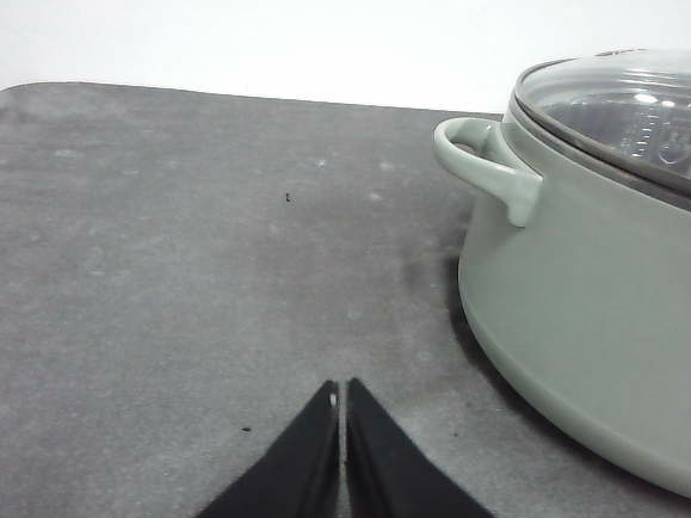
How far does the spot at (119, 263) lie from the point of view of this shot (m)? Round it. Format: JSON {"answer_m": 0.37}
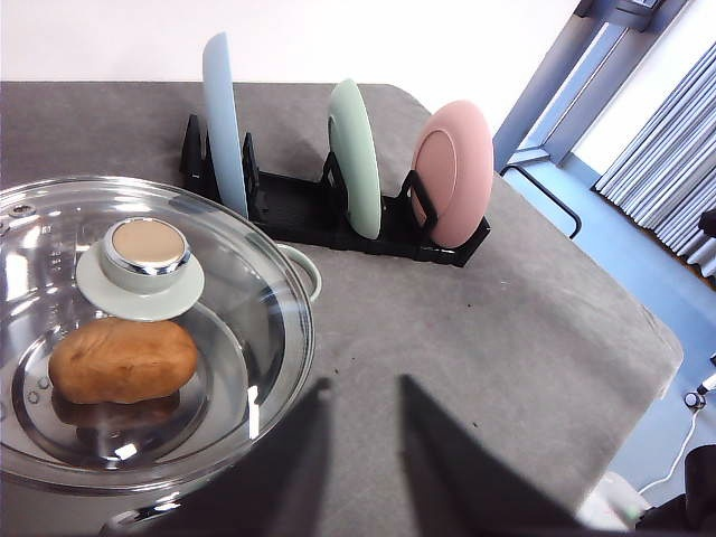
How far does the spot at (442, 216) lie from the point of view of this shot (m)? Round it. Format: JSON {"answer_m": 0.70}
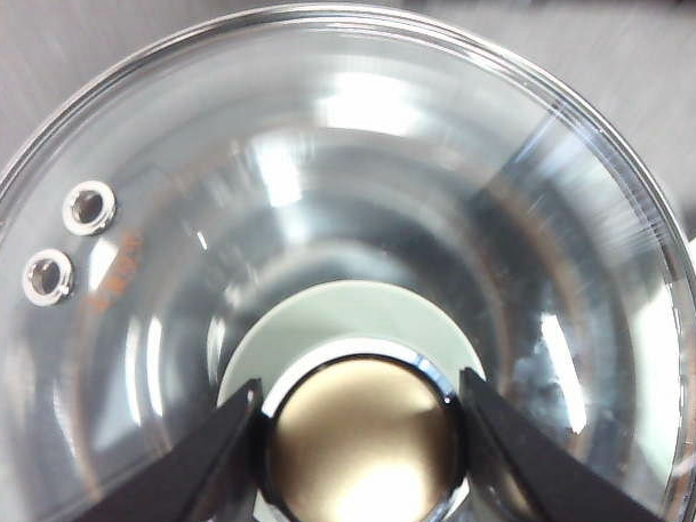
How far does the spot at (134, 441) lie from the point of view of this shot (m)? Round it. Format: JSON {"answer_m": 0.21}
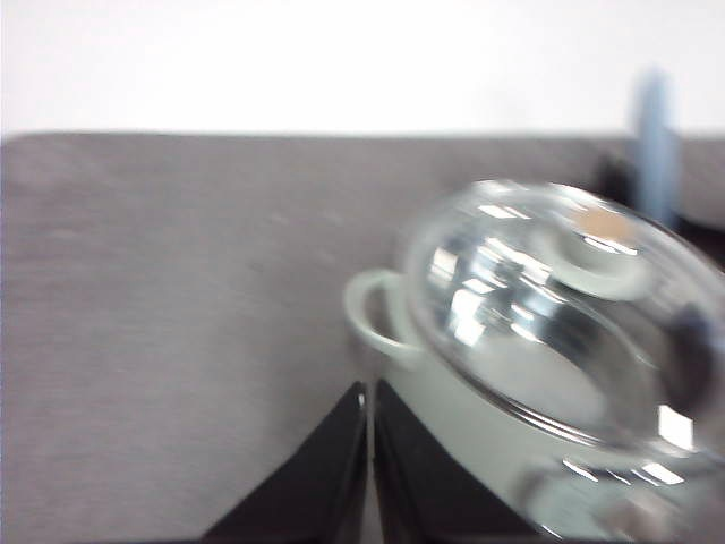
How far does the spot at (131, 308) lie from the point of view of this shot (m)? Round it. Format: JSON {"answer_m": 0.50}
